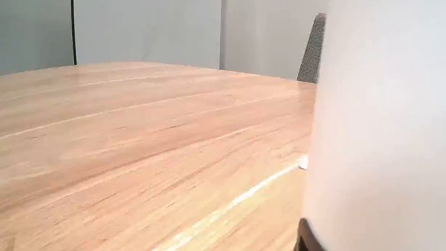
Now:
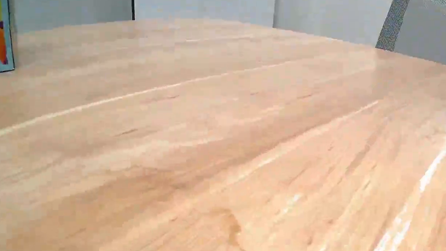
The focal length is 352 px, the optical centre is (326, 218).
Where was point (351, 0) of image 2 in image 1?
[293, 38]
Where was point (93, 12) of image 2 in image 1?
[36, 60]
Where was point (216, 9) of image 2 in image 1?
[159, 53]
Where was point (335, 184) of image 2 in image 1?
[138, 205]
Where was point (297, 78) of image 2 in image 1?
[179, 111]
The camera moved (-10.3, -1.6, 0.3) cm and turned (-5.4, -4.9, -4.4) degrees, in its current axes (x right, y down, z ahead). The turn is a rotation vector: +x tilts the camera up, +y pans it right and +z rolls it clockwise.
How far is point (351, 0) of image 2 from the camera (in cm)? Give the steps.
Same point in image 1: (293, 38)
Lens distortion: too large to triangulate
Depth by eye ≈ 247.0 cm
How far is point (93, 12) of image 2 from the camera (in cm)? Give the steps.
Same point in image 1: (36, 60)
Lens distortion: too large to triangulate
Depth by eye ≈ 169.1 cm
